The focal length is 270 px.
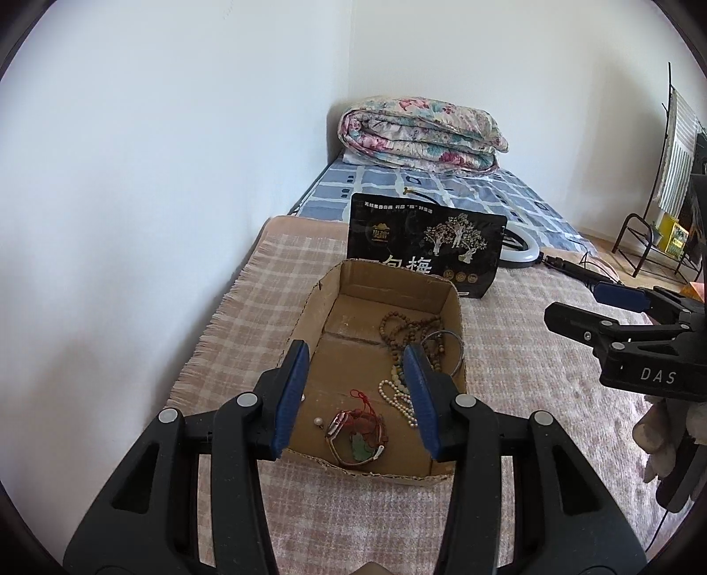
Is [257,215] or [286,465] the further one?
[257,215]

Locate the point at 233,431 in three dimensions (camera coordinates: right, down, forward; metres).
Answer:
(-0.033, 0.042, 0.061)

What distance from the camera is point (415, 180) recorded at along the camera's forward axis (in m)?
0.978

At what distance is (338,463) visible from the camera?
0.709ft

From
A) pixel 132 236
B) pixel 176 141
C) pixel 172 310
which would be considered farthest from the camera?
pixel 172 310

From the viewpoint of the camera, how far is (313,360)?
1.036ft

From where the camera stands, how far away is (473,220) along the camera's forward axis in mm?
363

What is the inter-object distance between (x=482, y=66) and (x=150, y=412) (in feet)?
6.239

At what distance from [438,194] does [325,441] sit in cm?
82.9

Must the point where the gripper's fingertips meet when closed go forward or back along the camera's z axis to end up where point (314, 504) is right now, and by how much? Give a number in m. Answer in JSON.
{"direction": "forward", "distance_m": 0.055}

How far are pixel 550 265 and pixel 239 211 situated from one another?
67.3cm

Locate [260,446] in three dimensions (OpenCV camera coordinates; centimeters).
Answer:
(-2.6, 4.6, 6.2)

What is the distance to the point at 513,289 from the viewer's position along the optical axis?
45.4 cm

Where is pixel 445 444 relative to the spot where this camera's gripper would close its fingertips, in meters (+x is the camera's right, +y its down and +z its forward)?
(0.025, 0.011, -0.068)

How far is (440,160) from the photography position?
1.063m

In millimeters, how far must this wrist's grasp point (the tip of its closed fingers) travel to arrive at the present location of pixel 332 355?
203

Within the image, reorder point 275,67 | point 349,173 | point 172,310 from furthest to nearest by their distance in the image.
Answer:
point 349,173
point 275,67
point 172,310

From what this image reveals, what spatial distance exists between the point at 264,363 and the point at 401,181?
839 mm

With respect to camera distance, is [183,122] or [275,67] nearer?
[183,122]

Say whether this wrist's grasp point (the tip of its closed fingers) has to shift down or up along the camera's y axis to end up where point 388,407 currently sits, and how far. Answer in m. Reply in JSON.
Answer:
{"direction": "down", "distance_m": 0.104}

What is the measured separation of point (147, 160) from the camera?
20.5 cm

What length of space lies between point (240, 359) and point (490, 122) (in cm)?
120.6

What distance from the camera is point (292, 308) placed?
0.393 m

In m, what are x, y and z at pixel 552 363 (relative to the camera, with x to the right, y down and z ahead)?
(0.298, 0.127, 0.317)

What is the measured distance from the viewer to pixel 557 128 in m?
1.190

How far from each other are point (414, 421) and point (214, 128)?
456 millimetres
